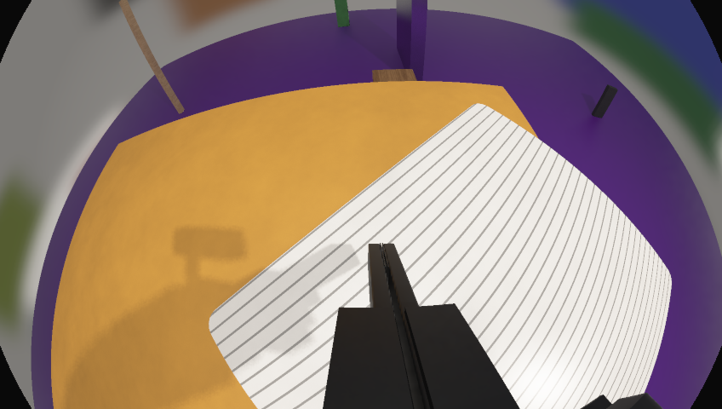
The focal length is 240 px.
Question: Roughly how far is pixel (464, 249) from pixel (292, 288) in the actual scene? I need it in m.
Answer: 0.137

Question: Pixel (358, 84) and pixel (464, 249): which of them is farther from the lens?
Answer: pixel (358, 84)

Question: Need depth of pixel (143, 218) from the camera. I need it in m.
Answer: 0.223

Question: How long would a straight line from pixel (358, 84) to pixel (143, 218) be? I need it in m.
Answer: 0.348

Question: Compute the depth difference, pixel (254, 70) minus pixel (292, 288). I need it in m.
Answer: 1.942

